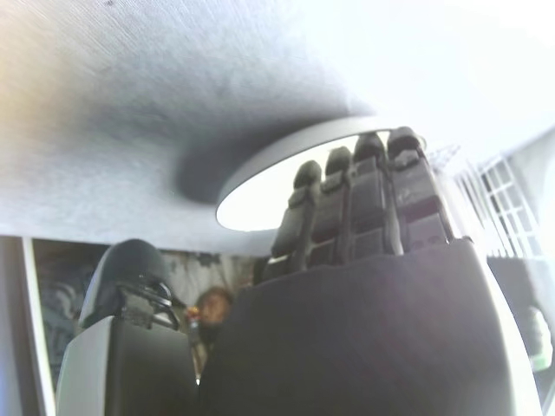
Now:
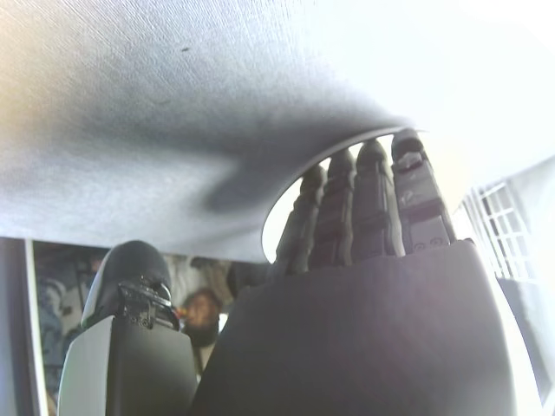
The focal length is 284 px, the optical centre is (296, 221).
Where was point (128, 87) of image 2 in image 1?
[61, 54]
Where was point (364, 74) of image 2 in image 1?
[321, 29]
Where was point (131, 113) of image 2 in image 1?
[73, 84]
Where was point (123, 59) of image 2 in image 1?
[46, 19]
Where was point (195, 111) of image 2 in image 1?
[142, 80]
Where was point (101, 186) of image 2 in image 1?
[67, 173]
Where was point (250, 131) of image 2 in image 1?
[210, 102]
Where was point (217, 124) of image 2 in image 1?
[171, 95]
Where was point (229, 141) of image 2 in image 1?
[190, 116]
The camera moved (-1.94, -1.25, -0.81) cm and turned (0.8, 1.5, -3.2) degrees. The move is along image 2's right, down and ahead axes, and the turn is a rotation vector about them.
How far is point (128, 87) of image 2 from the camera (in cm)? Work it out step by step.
In image 1: (61, 54)
Lens distortion: small
Without the rotation = (61, 54) rotated by (-0.8, -1.5, 3.2) degrees = (60, 43)
Disparity in x = 60 - 128 = -68 px
Pixels from centre = 60 - 296 = -236 px
Depth = (focal length * move right - pixels from centre * move ahead) / disparity = (284 * (-1.94) - (-236) * (-0.81)) / (-68) = (-550.96 - 191.16) / (-68) = -742.12 / (-68) = 10.9 cm
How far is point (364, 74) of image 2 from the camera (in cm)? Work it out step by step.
In image 1: (321, 29)
Lens distortion: small
Without the rotation = (321, 29) rotated by (-0.8, -1.5, 3.2) degrees = (324, 37)
Disparity in x = 324 - 364 = -40 px
Pixels from centre = 324 - 296 = 28 px
Depth = (focal length * move right - pixels from centre * move ahead) / disparity = (284 * (-1.94) - 28 * (-0.81)) / (-40) = (-550.96 - (-22.68)) / (-40) = -528.28 / (-40) = 13.2 cm
